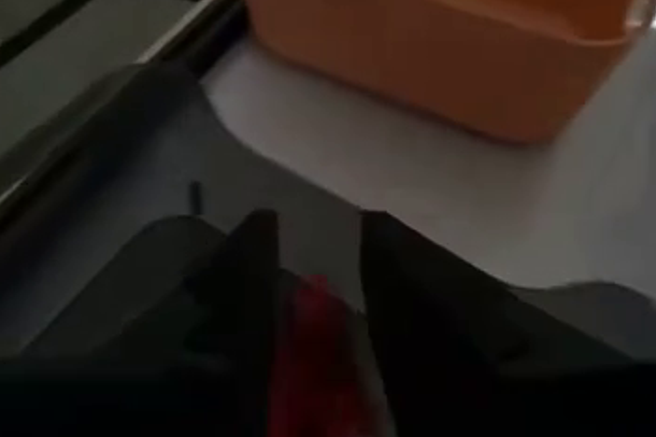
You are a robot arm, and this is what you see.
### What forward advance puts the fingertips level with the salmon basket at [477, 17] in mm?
163 millimetres

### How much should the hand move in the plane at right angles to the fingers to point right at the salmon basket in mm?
77 millimetres right / 16 millimetres up

